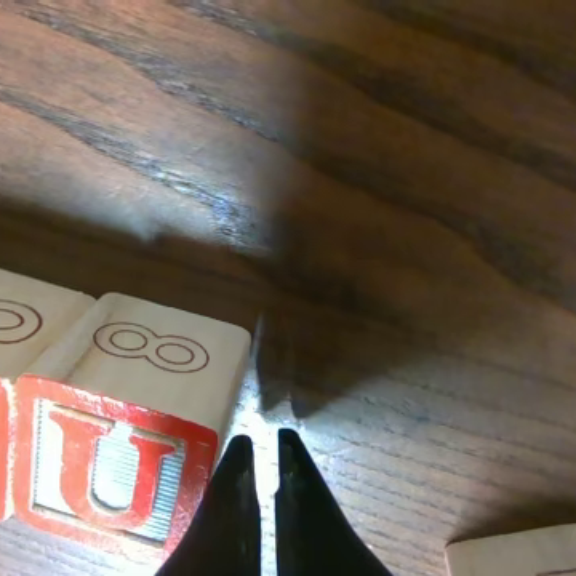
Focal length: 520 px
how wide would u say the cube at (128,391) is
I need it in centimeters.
3.0 cm
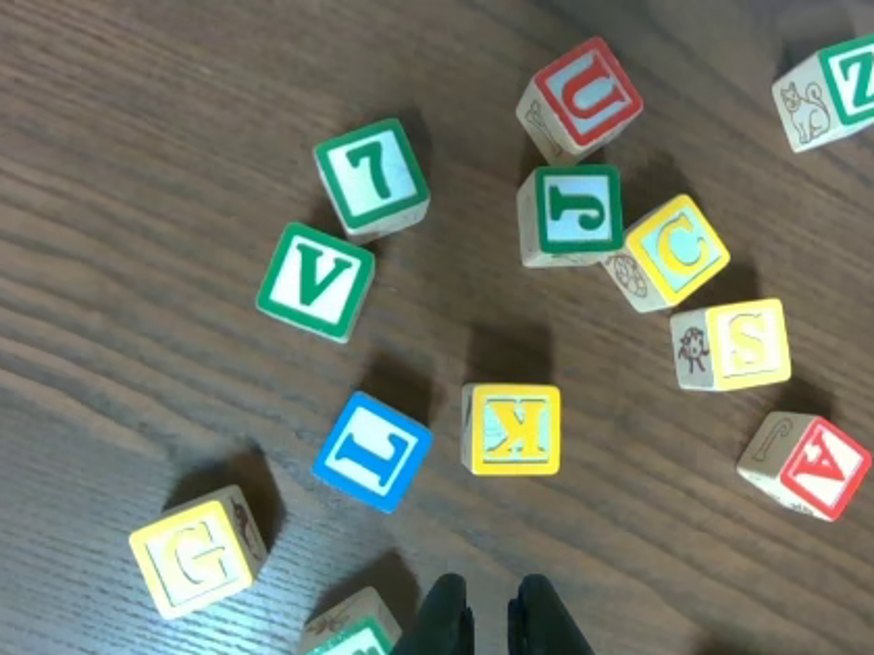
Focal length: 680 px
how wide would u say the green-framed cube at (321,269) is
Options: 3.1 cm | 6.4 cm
3.1 cm
